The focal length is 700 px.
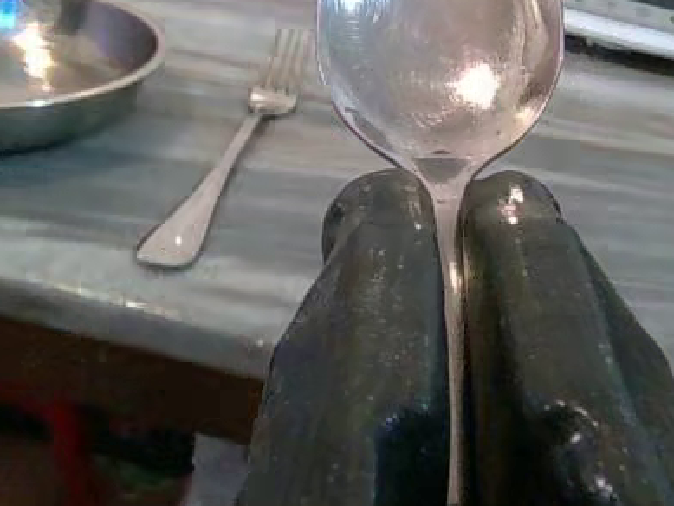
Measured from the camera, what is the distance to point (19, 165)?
0.898ft

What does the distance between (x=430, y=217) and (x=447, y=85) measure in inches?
1.35

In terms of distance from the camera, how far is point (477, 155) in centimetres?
11.0

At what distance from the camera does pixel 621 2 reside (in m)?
0.506

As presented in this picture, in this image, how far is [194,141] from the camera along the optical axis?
0.308 meters

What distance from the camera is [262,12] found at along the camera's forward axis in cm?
47.8

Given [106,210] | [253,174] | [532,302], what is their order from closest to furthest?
[532,302], [106,210], [253,174]

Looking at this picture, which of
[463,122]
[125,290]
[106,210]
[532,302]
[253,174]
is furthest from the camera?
[253,174]

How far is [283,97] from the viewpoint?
0.354 metres

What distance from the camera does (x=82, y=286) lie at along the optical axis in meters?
0.226

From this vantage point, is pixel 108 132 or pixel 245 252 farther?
pixel 108 132

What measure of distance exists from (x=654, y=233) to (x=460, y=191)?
0.760 feet

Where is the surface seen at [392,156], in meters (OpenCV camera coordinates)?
(0.009, -0.016, 0.112)

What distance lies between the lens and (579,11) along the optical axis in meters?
0.509

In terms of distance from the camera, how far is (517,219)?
82mm

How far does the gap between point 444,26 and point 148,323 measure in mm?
147

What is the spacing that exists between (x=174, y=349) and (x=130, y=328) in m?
0.015

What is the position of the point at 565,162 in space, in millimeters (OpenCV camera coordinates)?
(118, -47, 352)

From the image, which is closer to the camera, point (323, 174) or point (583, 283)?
point (583, 283)

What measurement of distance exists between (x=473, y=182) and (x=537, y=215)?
21 millimetres

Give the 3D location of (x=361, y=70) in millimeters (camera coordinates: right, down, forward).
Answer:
(4, -31, 115)
